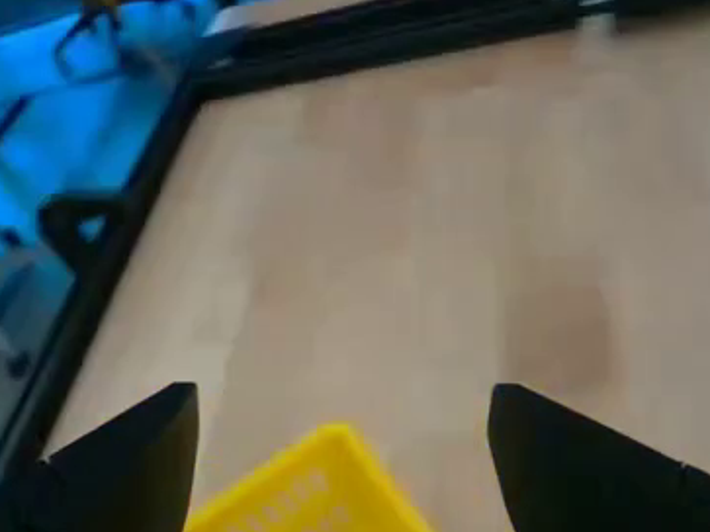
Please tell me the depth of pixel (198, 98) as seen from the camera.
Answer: ~0.541 meters
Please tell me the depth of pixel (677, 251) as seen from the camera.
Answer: ~0.315 meters
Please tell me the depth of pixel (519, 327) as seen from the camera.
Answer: ~0.308 meters
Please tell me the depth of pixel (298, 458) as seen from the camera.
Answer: ~0.224 meters
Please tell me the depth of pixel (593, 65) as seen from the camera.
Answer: ~0.429 meters
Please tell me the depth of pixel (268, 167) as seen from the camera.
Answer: ~0.454 meters
